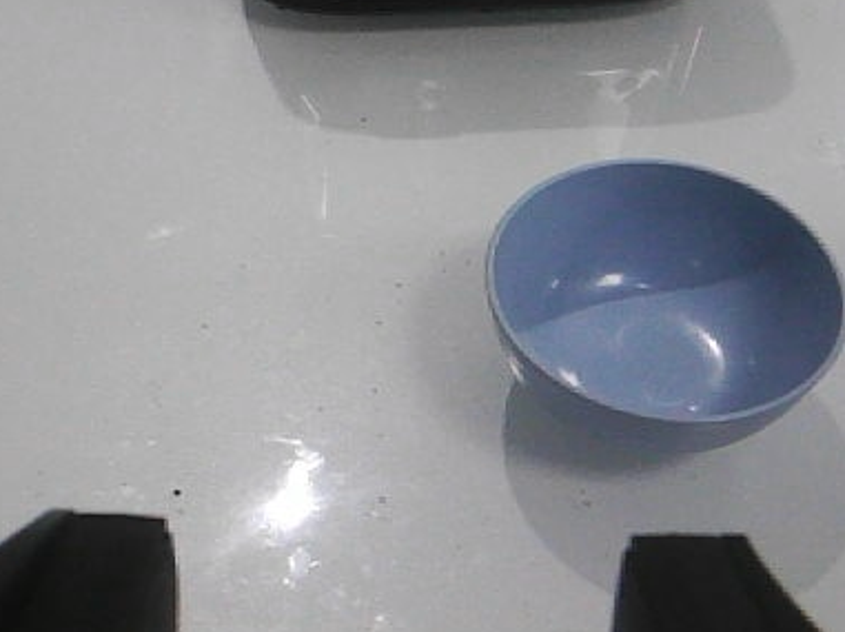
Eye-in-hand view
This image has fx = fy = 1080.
width of the blue bowl located at [668, 309]? Answer in a sentence.

Edge to edge, the blue bowl located at [668, 309] spans 0.132 m.

Looking at this photo, what's the depth of the blue bowl located at [668, 309]? Answer in a sentence.

Seen from the camera, the blue bowl located at [668, 309] lies at a depth of 0.465 m.

